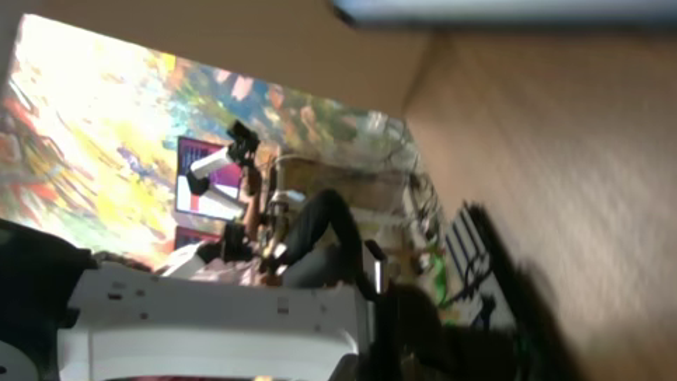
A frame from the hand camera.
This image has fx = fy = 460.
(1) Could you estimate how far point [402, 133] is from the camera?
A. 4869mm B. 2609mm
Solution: B
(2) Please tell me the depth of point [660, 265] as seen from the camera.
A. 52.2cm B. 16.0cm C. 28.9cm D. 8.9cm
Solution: C
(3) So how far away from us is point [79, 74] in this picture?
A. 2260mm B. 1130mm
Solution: A
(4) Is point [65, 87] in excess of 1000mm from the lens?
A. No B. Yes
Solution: B
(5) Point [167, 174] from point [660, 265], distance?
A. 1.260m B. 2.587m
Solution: B
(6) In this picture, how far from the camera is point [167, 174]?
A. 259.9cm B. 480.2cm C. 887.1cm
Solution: A
